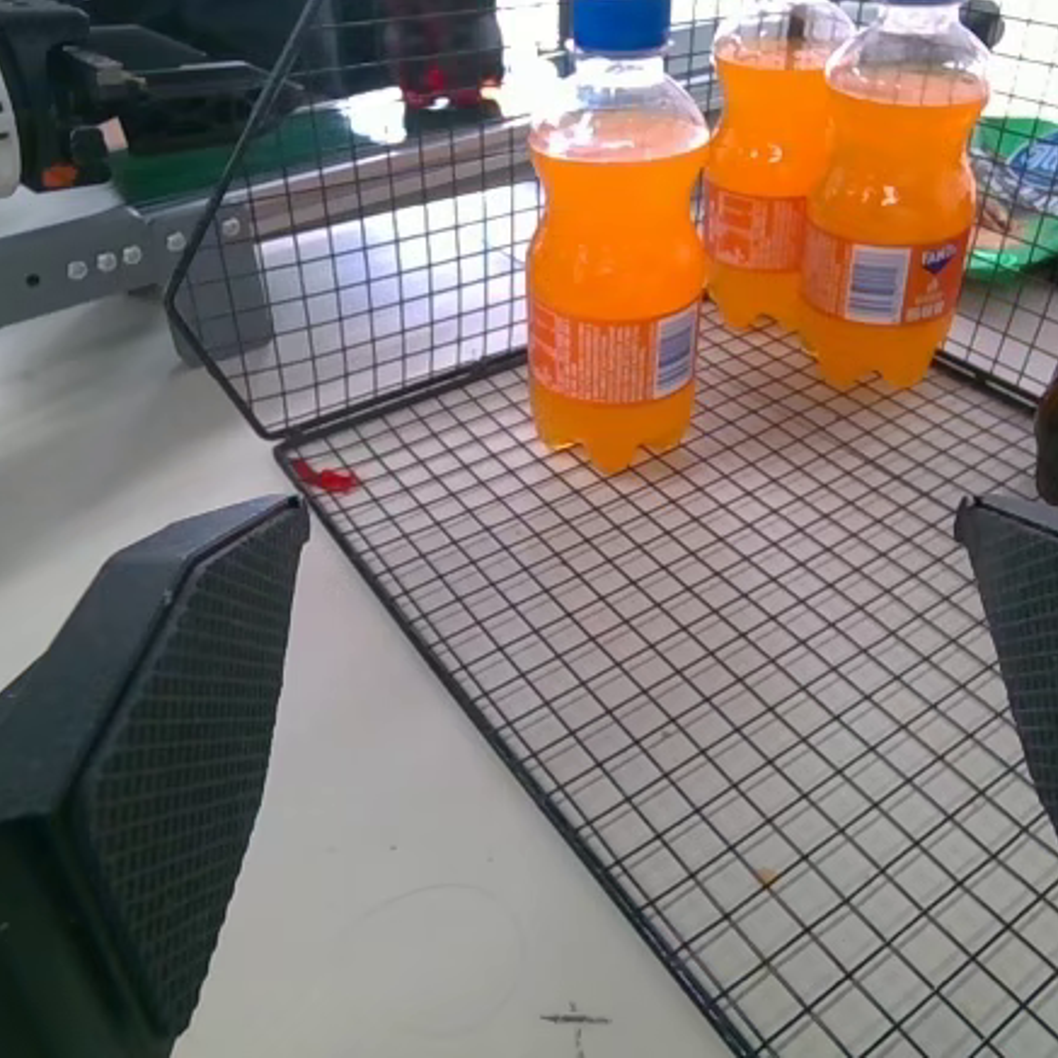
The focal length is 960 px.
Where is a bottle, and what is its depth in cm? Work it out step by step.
Location: (616, 257)
Opposite edges: (541, 224), (694, 227)
Apparent size = √((694 - 541)² + (227 - 224)²) = 153 px
True size ≈ 5.0 cm
Depth = focal length · true size / apparent size = 960 · 5.0 / 153 = 31.4 cm
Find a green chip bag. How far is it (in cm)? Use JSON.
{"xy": [1047, 175], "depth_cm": 54.2}
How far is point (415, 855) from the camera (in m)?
0.237
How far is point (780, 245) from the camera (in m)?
0.405
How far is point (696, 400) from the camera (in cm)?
39.8
